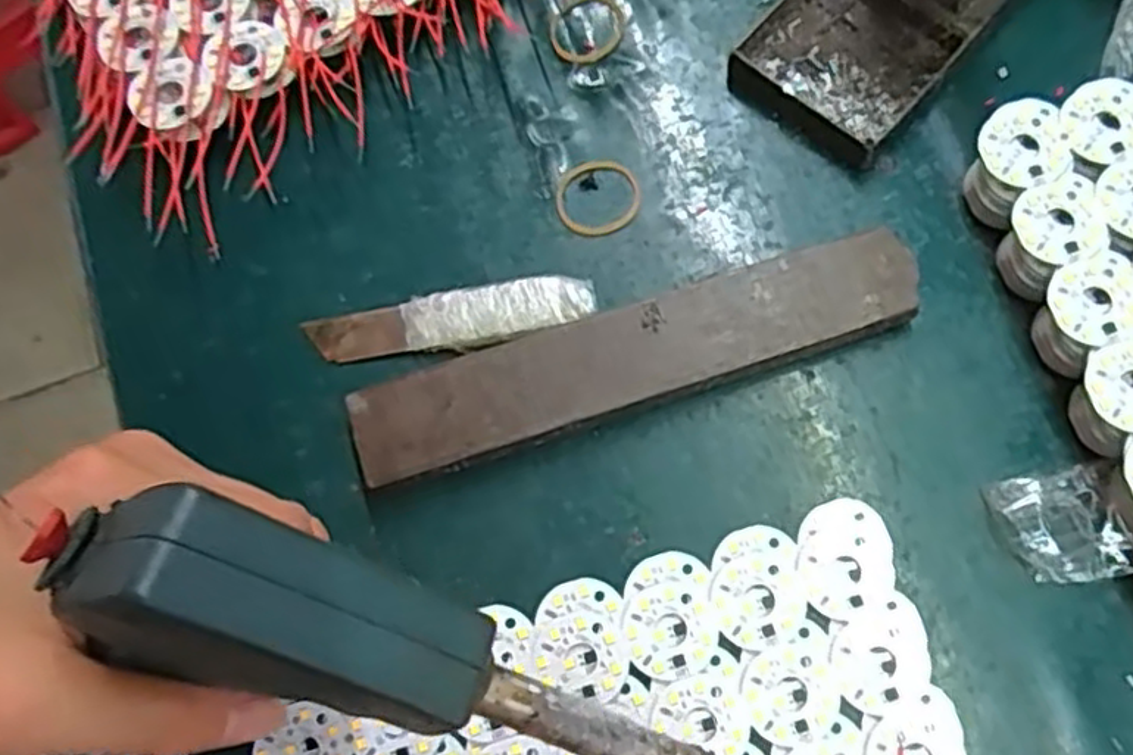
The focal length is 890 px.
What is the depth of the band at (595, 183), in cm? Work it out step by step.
Edge pixels: (553, 199), (642, 199)
True size ≈ 3.4 cm
Size in pixels = 642 - 553 = 89 px
Depth = focal length × true size / size in pixels = 890 × 3.4 / 89 = 34.0 cm
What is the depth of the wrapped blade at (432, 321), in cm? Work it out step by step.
Edge pixels: (313, 347), (595, 296)
True size ≈ 10.3 cm
Size in pixels = √((595 - 313)² + (347 - 296)²) = 287 px
Depth = focal length × true size / size in pixels = 890 × 10.3 / 287 = 31.9 cm
